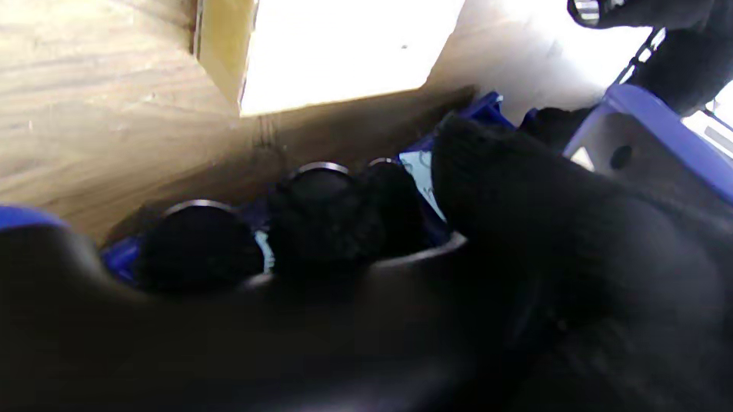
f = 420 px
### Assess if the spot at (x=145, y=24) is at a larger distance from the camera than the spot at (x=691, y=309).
yes

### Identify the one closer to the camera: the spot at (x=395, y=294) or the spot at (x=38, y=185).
The spot at (x=395, y=294) is nearer.

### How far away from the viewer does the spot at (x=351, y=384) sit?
It's about 6.4 cm away.

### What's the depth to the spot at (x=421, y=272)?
8.0 cm or so.

